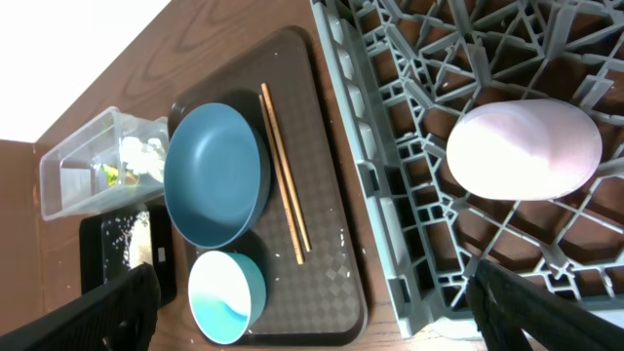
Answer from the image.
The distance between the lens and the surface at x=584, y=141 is 20 cm.
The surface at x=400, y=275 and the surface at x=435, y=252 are 8 cm apart.
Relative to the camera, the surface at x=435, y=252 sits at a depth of 31 cm.
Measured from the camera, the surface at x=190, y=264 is 52 cm away.
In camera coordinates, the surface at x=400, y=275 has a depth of 25 cm.
